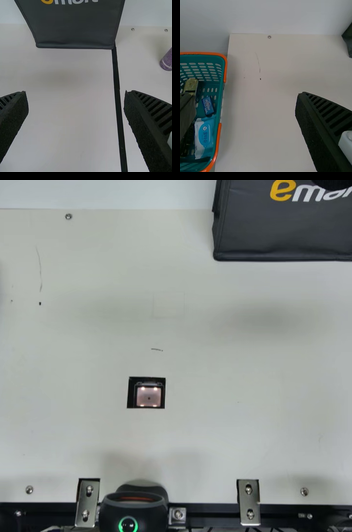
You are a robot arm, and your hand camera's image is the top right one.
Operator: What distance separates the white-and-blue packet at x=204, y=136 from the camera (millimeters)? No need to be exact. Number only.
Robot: 477
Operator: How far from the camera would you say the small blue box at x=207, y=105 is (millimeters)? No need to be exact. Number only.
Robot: 556
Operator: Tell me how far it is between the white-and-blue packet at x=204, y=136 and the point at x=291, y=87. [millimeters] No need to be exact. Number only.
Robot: 352
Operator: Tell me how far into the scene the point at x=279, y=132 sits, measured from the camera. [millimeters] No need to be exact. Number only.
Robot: 428
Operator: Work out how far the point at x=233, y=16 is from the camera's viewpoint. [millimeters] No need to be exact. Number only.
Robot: 507
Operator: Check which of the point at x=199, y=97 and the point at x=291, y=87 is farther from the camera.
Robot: point at x=199, y=97
